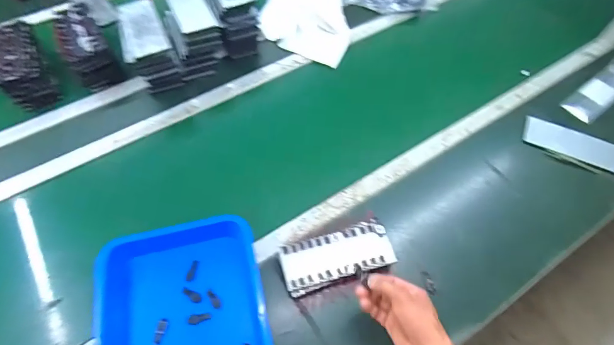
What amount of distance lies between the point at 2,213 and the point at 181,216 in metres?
0.339

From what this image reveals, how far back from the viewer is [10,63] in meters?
0.791

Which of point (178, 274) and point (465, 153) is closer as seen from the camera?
point (178, 274)

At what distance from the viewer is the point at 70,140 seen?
0.825m

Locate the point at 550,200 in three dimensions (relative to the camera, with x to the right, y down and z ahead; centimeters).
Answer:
(53.7, 6.0, 83.9)

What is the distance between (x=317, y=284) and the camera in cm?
64.7

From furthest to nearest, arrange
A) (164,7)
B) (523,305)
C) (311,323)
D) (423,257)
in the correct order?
(523,305) → (423,257) → (164,7) → (311,323)

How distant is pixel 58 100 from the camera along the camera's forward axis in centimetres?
84.8

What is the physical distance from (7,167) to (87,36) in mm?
345

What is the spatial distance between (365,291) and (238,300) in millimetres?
228

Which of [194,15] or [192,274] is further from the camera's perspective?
[194,15]

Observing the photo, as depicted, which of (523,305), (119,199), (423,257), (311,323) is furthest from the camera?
(523,305)

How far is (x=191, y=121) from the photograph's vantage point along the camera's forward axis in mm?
831

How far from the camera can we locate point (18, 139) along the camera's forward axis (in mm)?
776

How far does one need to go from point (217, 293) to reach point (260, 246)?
113mm

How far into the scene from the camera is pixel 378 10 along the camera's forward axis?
1.048 metres

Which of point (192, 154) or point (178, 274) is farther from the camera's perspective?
point (192, 154)

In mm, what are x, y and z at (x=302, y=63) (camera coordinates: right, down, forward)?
(-14, -287, 956)

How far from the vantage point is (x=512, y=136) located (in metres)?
0.867

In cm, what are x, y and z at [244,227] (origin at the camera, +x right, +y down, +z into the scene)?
(-11.7, 10.1, 67.8)

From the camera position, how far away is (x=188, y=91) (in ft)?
2.955

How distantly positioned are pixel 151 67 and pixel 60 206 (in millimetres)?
364

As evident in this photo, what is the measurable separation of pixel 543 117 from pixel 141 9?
0.977 meters
